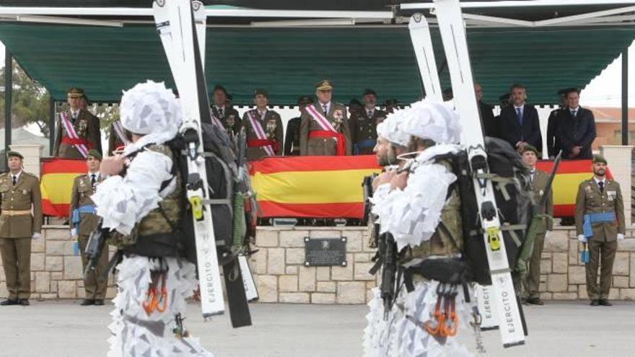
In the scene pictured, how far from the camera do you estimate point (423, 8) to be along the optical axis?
49.1 feet

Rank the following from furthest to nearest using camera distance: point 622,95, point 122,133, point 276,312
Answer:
point 622,95 → point 276,312 → point 122,133

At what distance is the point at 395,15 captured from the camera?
15.5m

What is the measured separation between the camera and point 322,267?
14984 mm

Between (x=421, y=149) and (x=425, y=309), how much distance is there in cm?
97

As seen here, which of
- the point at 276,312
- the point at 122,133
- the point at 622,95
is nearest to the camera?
the point at 122,133

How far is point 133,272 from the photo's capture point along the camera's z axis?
6.80 metres

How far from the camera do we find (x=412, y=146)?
6992 millimetres

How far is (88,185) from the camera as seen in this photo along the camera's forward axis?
15.2 metres

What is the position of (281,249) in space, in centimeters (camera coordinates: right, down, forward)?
(-46, 91, 1502)

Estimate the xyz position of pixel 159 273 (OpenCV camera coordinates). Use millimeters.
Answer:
(-920, 556, 6867)

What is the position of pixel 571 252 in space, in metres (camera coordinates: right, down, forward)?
(3.39, 0.99, 15.67)

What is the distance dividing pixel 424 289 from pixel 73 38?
39.0ft

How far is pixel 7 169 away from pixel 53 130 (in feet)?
13.3

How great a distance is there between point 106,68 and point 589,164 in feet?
26.6

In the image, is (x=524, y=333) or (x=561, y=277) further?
(x=561, y=277)

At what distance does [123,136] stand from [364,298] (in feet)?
25.4

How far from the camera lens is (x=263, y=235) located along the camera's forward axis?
1500cm

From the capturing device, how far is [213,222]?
6.82 meters

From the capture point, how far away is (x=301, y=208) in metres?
15.3

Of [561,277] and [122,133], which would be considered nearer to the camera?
[122,133]

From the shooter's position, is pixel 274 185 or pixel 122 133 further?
pixel 274 185

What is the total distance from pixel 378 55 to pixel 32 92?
31880mm
